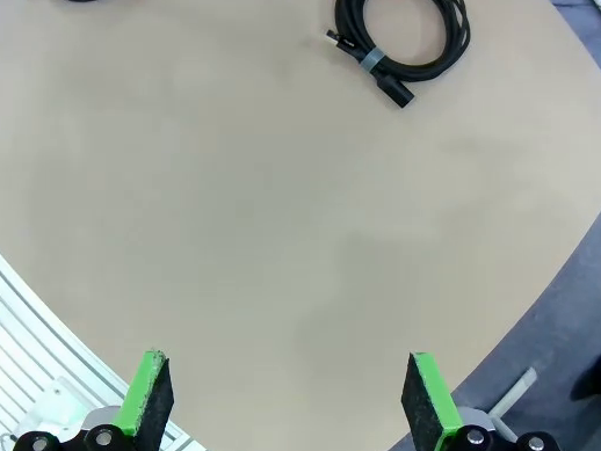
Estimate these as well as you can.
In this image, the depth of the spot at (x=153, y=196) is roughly 34.4 cm.
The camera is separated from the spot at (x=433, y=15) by 35.6 cm.
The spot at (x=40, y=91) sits 32.5 cm from the camera.
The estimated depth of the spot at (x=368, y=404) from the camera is 37.7 cm.
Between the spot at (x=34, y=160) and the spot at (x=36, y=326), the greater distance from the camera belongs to the spot at (x=36, y=326).
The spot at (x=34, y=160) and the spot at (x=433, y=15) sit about 39.7 cm from each other.
